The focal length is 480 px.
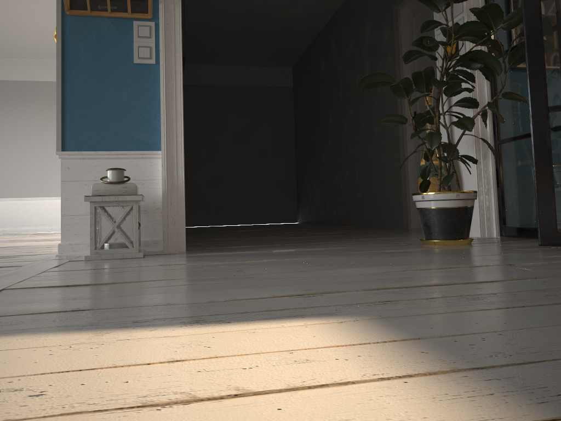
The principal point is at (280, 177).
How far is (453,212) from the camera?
2642 mm

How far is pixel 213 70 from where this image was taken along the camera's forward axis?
9.09 meters

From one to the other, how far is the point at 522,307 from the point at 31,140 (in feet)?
28.8

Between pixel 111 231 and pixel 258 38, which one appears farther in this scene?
pixel 258 38

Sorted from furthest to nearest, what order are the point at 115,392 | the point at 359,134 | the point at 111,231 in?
the point at 359,134
the point at 111,231
the point at 115,392

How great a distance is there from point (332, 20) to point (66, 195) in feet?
17.1

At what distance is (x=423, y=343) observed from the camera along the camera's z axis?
0.76 m

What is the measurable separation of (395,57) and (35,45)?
5847mm

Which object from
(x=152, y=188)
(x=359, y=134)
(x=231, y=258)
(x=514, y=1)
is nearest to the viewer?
(x=231, y=258)

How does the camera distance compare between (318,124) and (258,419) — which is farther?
(318,124)

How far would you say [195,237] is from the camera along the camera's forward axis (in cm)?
453

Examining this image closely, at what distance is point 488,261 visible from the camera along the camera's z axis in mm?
1824

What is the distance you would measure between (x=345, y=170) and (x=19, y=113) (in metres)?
5.72

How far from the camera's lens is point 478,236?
329 cm

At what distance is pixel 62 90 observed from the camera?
2.80m

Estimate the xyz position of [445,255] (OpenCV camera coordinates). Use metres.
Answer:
(0.71, 0.34, 2.09)

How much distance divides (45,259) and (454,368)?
246cm

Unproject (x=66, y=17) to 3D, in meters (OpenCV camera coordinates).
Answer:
(-1.26, -0.93, 2.84)

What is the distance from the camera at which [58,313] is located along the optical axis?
1089 mm

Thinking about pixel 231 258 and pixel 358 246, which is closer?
pixel 231 258

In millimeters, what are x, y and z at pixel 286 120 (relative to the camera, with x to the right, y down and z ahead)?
(110, -1083, 9303)

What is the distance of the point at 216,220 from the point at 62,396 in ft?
27.4

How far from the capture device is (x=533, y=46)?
236 centimetres
